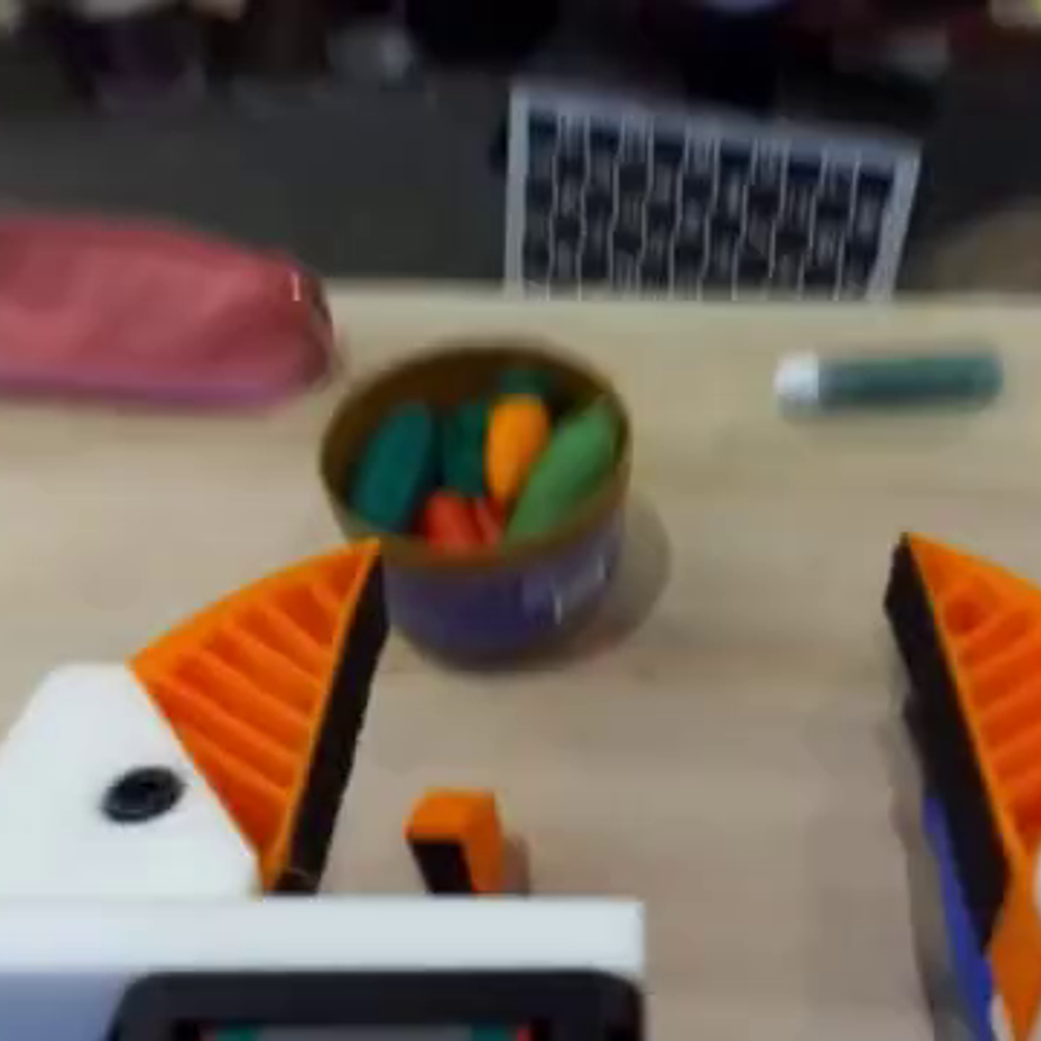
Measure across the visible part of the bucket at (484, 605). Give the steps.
Actual span ≈ 15.1 cm
Edges: (426, 353), (565, 632)
Span in the image = sqrt((565 - 426)^2 + (632 - 353)^2) = 312 px
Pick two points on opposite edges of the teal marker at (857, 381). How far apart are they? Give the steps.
Actual span ≈ 13.1 cm
Edges: (776, 384), (1001, 377)
Span in the image = sqrt((1001 - 776)^2 + (384 - 377)^2) = 225 px
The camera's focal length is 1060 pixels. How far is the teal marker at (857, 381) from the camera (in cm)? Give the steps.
Depth = focal length * actual span / span in the image = 1060 * 13.1 / 225 = 61.7 cm
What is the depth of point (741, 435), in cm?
61.1
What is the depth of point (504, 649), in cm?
47.8
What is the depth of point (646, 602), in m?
0.52
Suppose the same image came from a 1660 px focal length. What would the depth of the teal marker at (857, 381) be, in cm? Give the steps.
Depth = focal length * actual span / span in the image = 1660 * 13.1 / 225 = 96.6 cm
